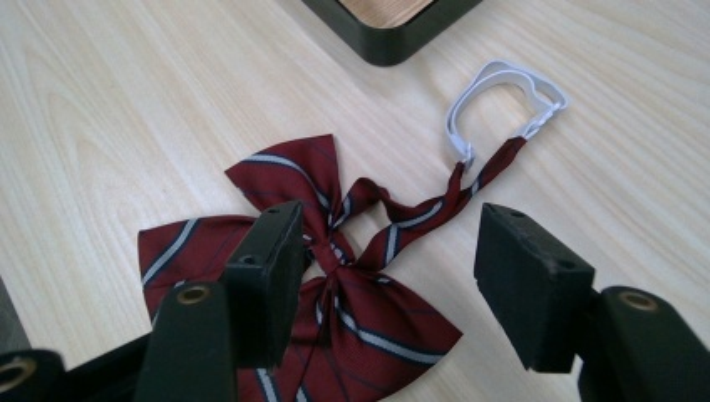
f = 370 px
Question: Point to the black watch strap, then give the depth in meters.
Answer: no black watch strap in view

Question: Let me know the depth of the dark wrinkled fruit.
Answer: not in view

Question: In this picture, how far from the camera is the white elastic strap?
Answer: 0.200m

